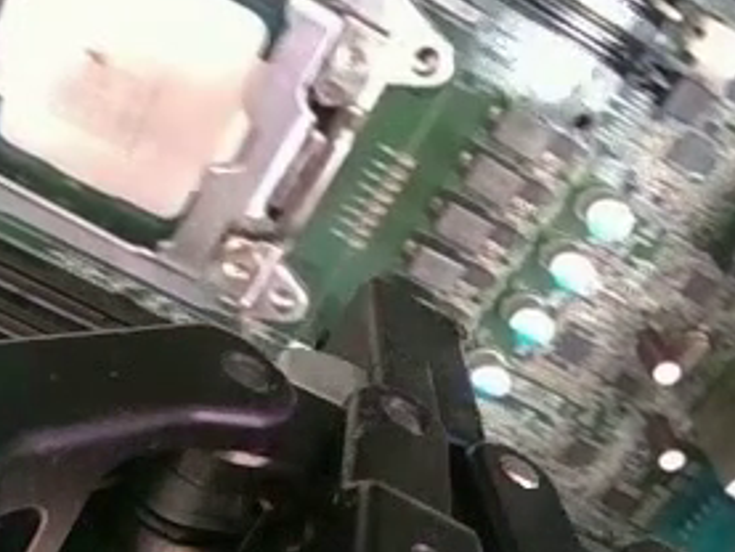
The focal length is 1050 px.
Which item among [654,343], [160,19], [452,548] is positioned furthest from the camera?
[654,343]

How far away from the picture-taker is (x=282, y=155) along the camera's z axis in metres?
0.202

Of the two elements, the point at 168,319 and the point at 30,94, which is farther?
the point at 168,319

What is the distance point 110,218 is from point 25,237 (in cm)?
2.0

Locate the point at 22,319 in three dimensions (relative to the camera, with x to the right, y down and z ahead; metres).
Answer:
(-0.074, 0.009, 0.222)

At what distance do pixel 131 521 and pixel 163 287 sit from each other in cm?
11.9

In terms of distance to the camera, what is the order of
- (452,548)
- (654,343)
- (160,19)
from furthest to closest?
(654,343), (160,19), (452,548)

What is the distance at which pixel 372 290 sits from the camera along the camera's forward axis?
0.153 metres

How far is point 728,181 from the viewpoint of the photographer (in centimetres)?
21.2

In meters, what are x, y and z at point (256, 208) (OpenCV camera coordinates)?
(-0.022, -0.013, 0.207)

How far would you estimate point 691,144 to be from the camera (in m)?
0.209

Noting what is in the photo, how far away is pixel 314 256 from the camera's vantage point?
0.715 ft

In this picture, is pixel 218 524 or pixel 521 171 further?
pixel 521 171

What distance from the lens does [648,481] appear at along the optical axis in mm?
242

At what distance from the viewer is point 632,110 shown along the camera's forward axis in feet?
0.678

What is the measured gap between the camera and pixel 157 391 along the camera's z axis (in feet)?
0.326

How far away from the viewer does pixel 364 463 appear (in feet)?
0.345

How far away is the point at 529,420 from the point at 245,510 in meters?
0.136

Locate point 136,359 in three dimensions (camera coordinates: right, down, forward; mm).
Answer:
(-23, 8, 102)

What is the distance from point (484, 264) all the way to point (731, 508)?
0.080 metres

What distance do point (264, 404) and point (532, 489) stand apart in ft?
0.117

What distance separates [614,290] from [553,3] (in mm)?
60
